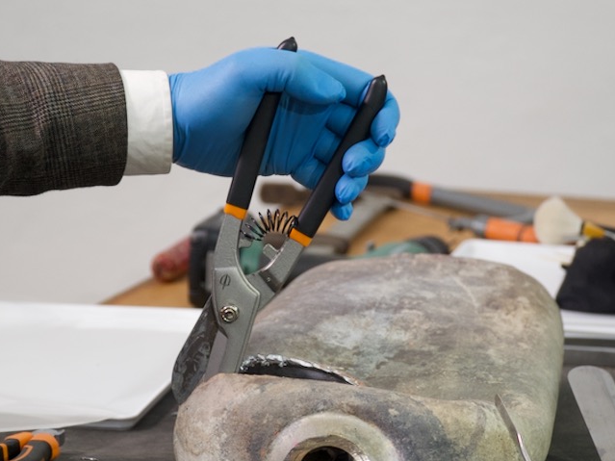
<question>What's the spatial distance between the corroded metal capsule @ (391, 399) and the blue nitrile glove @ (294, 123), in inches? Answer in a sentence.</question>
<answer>Measured point to point, the corroded metal capsule @ (391, 399) and the blue nitrile glove @ (294, 123) are 10 in apart.</answer>
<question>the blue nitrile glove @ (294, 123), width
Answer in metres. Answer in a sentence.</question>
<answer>To grasp the blue nitrile glove @ (294, 123), the gripper must open about 0.09 m.</answer>
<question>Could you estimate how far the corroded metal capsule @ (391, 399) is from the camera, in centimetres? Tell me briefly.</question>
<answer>The depth of the corroded metal capsule @ (391, 399) is 96 cm.</answer>
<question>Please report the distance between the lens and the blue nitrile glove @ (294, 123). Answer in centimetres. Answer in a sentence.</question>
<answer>From the viewpoint of this photo, the blue nitrile glove @ (294, 123) is 110 cm away.</answer>
